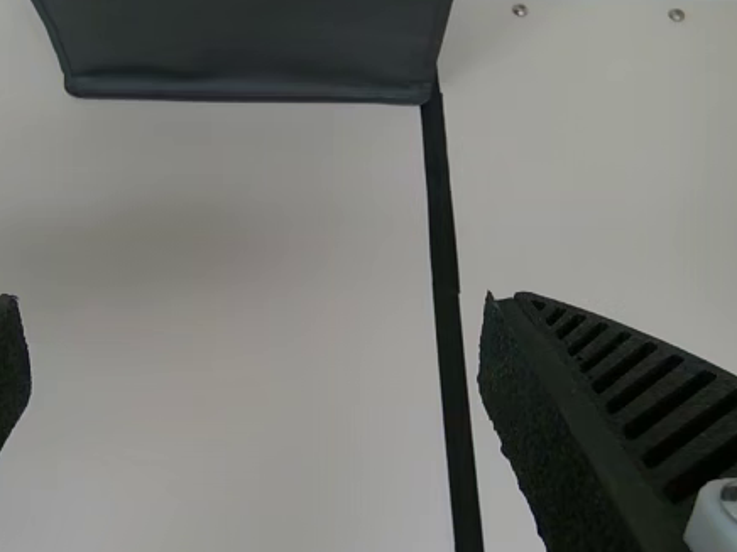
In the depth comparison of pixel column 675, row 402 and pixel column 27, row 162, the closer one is pixel column 675, row 402.
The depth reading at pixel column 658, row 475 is 77 millimetres.
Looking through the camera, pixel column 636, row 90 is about 573 millimetres away.
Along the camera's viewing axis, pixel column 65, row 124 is 504 millimetres out.
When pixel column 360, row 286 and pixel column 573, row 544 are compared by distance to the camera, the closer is pixel column 573, row 544.
